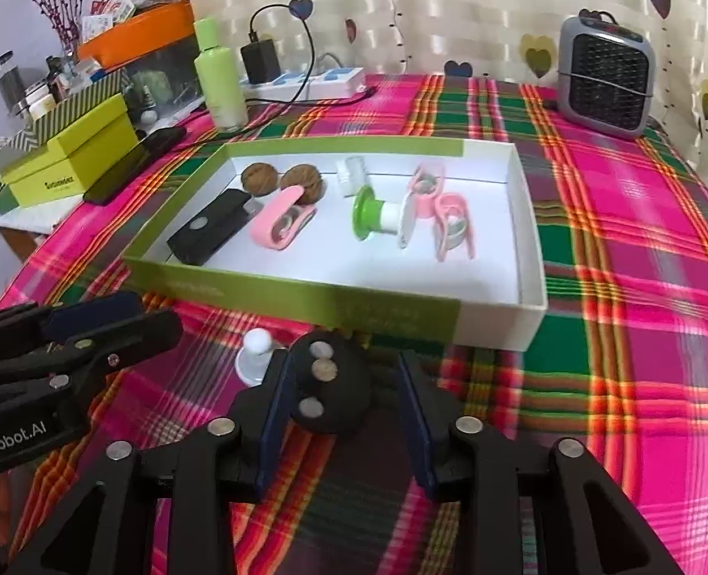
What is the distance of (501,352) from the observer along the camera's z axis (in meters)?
0.153

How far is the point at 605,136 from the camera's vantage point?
11.36 inches

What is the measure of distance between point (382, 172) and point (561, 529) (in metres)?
0.251

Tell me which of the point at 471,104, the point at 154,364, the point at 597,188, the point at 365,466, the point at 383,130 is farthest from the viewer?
the point at 471,104

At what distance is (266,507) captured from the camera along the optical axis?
12.0 cm

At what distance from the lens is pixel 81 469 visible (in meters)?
0.127

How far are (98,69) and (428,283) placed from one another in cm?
69.8

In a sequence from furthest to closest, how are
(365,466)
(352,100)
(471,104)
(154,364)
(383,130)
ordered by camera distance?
1. (352,100)
2. (471,104)
3. (383,130)
4. (154,364)
5. (365,466)

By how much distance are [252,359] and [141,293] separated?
0.406 feet

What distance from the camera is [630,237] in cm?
18.7

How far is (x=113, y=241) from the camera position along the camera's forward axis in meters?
0.265

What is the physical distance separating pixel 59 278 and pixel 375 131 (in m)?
0.340

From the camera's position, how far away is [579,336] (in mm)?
150

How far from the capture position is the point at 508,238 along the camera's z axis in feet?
0.653

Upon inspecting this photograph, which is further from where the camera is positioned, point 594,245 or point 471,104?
point 471,104

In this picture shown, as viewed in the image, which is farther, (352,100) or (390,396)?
(352,100)

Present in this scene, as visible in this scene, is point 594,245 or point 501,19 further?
point 501,19

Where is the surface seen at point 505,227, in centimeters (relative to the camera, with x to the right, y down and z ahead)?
(9.7, -3.8, 20.6)

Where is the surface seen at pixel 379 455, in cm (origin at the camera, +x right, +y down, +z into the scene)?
(1.1, 7.0, 13.2)

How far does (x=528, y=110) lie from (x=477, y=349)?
0.335 metres

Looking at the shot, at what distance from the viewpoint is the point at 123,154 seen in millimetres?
423

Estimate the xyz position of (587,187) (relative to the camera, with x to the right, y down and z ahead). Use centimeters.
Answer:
(19.1, -7.8, 22.8)
